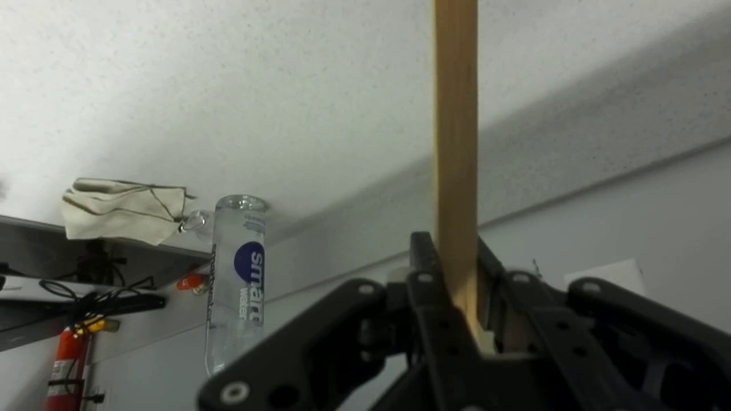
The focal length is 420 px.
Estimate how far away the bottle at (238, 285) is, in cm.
54.4
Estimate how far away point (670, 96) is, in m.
0.40
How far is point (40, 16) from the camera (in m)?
0.32
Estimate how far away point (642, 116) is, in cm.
41.6
